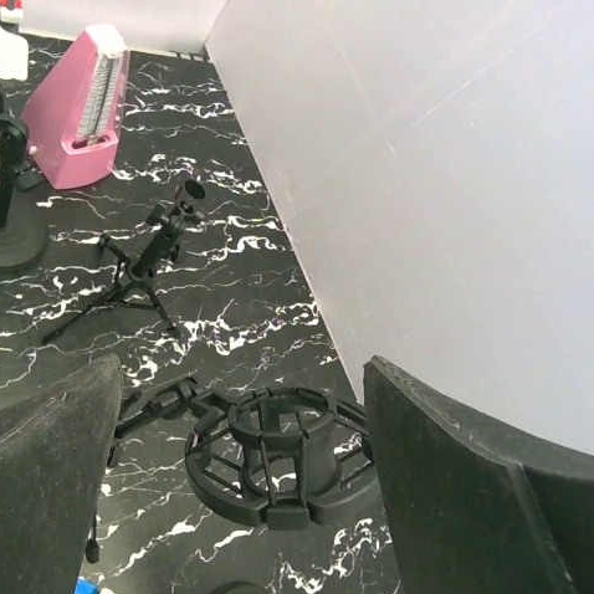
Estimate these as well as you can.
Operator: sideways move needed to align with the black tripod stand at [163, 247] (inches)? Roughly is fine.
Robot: 3 to the left
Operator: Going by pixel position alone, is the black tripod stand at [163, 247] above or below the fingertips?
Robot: above
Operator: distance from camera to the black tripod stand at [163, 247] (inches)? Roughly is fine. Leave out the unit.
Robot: 19
